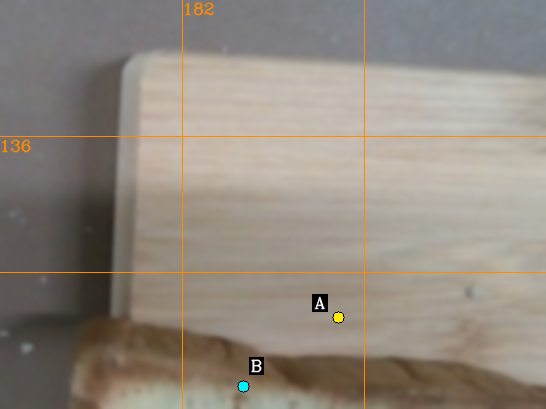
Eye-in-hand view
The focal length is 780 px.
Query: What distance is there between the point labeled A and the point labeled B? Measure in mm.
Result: 32
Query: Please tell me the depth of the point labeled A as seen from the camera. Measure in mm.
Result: 172
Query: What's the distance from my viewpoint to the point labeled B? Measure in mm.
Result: 149
